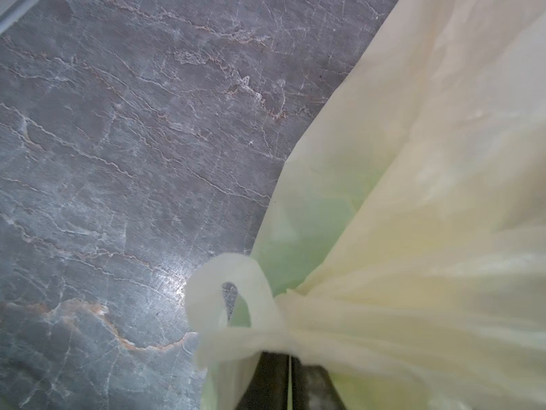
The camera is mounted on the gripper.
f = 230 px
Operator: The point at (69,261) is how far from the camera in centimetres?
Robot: Roughly 15.2 cm.
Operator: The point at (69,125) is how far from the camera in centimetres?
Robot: Roughly 15.5 cm.
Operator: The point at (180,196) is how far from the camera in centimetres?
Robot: Roughly 15.7 cm.
